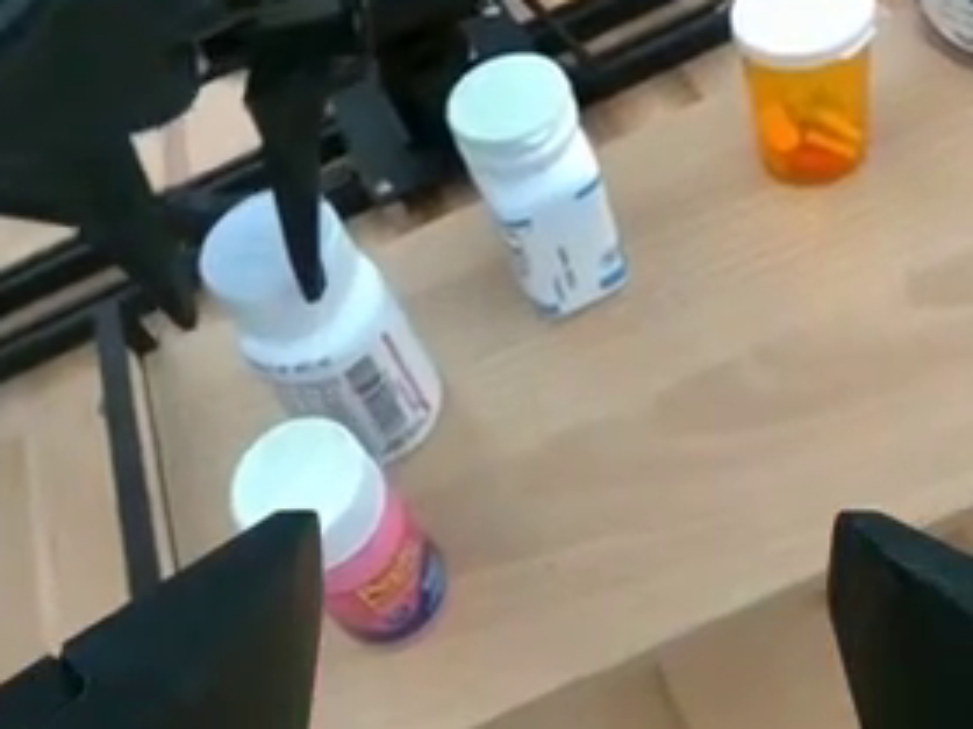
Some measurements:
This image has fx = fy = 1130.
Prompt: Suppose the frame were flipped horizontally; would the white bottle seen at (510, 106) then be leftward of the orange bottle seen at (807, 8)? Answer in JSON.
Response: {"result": "no"}

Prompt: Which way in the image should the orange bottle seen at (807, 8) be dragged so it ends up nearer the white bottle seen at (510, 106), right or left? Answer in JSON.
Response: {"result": "left"}

